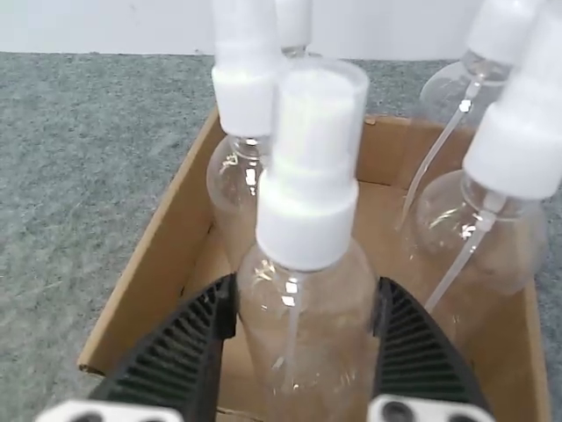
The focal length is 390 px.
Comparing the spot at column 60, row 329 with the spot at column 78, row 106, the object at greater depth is the spot at column 78, row 106.
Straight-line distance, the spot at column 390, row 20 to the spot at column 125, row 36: 0.26m.
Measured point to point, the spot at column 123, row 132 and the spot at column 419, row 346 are 0.28m apart.
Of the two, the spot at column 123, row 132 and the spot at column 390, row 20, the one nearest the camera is the spot at column 123, row 132.
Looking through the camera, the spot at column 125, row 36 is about 0.39m away.
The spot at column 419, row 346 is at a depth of 0.10m.
